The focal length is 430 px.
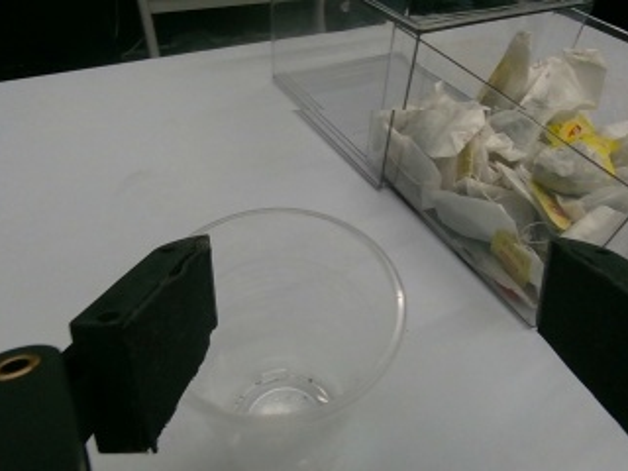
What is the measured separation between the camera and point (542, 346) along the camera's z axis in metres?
0.210

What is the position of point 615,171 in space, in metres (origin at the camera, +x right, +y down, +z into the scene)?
(0.166, -0.035, 0.225)

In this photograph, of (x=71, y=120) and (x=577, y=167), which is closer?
(x=577, y=167)

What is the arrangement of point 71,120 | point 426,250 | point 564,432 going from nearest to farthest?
1. point 564,432
2. point 426,250
3. point 71,120

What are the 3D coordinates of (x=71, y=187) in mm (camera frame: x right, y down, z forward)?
(-158, -31, 283)

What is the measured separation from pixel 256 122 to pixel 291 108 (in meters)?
0.038

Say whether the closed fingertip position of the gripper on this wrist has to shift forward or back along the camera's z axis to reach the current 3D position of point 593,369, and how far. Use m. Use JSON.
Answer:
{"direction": "back", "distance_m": 0.034}

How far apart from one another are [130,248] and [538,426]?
22.8cm

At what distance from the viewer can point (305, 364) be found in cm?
18.9

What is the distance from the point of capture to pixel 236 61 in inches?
16.86

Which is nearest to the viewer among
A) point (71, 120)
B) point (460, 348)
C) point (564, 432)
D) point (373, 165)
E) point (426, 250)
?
point (564, 432)

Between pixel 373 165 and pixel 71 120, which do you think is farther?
pixel 71 120

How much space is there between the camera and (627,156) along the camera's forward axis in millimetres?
227

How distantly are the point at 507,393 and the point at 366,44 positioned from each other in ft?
0.674

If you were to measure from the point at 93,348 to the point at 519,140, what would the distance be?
229 millimetres

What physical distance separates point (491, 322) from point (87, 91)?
37.0 cm

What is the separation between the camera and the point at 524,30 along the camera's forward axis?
0.853 feet

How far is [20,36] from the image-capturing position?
1382mm

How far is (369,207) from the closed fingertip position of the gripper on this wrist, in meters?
0.173

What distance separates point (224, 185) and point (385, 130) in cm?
11.3

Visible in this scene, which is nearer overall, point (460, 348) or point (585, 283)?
point (585, 283)

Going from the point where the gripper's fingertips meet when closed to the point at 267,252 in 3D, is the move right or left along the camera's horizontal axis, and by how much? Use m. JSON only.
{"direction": "left", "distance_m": 0.032}

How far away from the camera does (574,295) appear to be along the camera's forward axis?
82 millimetres

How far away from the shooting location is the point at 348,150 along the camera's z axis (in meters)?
0.312

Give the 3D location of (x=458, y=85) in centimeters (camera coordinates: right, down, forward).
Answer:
(8.1, -8.4, 23.4)

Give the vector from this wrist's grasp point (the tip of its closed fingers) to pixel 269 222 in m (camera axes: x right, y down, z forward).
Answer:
(-0.031, -0.011, 0.031)

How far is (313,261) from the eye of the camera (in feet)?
0.500
